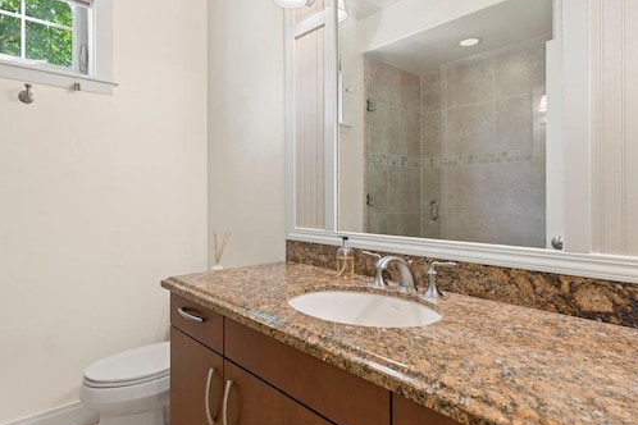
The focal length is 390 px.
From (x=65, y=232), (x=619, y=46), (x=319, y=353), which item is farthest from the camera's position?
(x=65, y=232)

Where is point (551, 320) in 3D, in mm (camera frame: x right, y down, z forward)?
(544, 253, 946)

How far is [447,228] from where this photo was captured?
1.28 meters

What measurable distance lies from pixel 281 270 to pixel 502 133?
923mm

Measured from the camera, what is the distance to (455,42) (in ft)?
4.14

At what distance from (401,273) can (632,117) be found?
703mm

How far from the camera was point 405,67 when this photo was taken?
1412 millimetres

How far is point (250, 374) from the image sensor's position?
1025mm

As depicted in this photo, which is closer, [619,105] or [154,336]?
[619,105]

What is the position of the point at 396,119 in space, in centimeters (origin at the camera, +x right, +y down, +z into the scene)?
(29, -35, 145)

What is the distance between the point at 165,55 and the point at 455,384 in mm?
2204

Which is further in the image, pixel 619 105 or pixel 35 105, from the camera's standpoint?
pixel 35 105

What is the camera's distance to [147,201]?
6.95 ft

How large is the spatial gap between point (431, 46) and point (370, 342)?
1.03 meters

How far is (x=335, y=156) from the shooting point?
161 cm

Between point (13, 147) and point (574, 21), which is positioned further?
point (13, 147)

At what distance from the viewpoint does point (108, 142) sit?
6.44 feet

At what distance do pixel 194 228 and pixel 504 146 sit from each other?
69.3 inches

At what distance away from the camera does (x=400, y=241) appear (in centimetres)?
138

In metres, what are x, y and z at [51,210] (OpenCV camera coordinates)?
(-1.27, -0.01, 1.80)

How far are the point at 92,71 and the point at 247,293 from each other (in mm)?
1522

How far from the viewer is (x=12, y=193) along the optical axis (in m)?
1.70

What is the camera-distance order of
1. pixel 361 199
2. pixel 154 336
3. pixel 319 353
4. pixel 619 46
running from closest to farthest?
pixel 319 353
pixel 619 46
pixel 361 199
pixel 154 336
